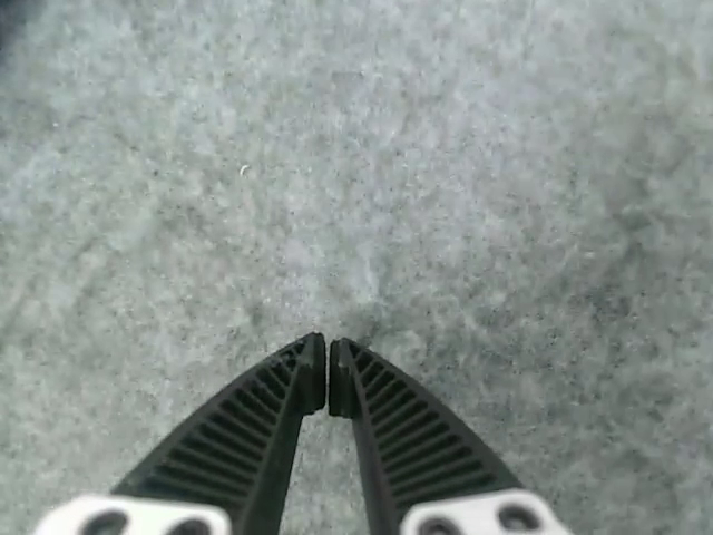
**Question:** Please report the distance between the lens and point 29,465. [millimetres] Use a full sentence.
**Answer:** Judging by eye, point 29,465 is 135 mm from the camera.

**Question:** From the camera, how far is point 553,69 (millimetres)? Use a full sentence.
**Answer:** In camera coordinates, point 553,69 has a depth of 154 mm.

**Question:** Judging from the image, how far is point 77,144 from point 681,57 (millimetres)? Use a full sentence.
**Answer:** A straight line from point 77,144 to point 681,57 would be 184 mm long.

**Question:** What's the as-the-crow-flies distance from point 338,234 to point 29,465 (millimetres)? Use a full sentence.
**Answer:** The direct distance between point 338,234 and point 29,465 works out to 104 mm.

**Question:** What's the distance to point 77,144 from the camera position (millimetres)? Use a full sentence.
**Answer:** Point 77,144 sits 149 mm from the camera.

